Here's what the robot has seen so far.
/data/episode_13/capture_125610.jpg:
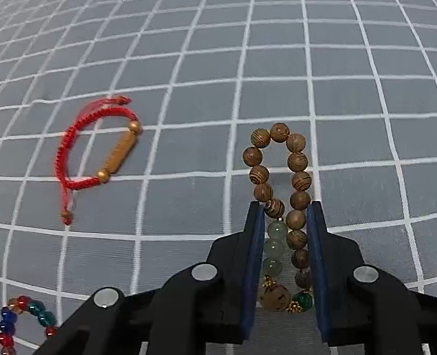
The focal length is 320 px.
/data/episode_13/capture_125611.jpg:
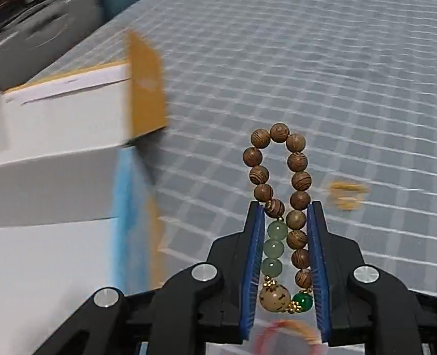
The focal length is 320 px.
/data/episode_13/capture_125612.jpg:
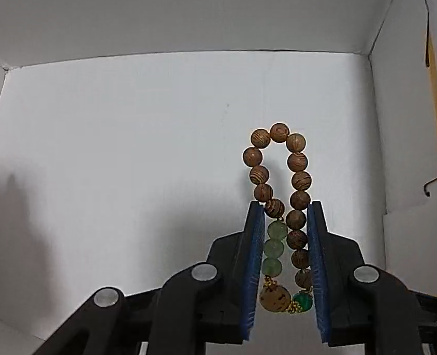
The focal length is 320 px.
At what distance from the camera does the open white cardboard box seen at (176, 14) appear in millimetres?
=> 180
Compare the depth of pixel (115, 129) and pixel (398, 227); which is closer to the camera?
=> pixel (398, 227)
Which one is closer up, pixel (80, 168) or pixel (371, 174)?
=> pixel (371, 174)
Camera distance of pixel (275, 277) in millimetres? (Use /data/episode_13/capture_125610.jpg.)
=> 114
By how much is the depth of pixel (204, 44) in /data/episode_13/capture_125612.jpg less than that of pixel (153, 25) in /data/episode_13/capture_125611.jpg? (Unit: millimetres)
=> 632
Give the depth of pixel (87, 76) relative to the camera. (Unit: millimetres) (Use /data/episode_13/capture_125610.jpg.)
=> 247
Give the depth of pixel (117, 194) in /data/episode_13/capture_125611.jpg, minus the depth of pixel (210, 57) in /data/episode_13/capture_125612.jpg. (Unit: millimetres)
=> 61
